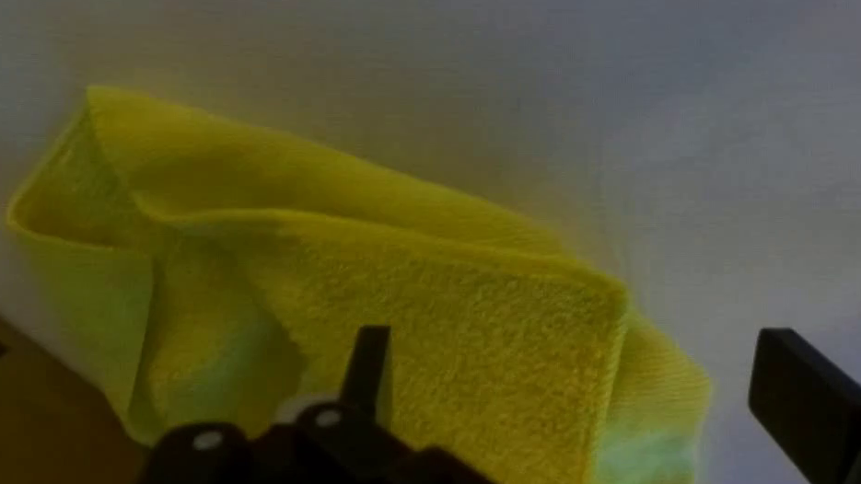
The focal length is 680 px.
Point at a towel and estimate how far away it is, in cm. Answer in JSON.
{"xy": [491, 354], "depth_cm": 21.1}
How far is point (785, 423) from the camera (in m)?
0.145
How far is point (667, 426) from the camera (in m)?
0.236
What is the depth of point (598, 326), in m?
0.205
